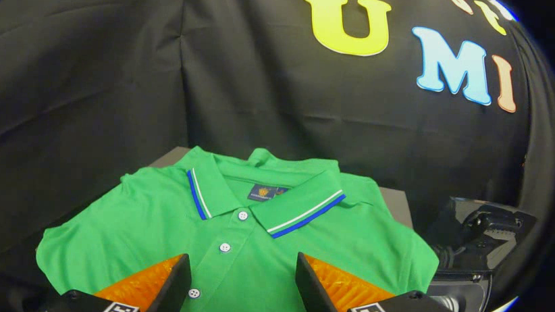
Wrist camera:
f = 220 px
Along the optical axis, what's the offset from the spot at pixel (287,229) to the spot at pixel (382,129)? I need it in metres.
Approximately 0.561 metres

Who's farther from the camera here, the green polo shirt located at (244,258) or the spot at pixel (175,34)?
The spot at pixel (175,34)

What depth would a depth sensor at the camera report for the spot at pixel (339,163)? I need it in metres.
Approximately 0.851 metres

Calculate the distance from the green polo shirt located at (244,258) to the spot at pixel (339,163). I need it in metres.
Approximately 0.740 metres

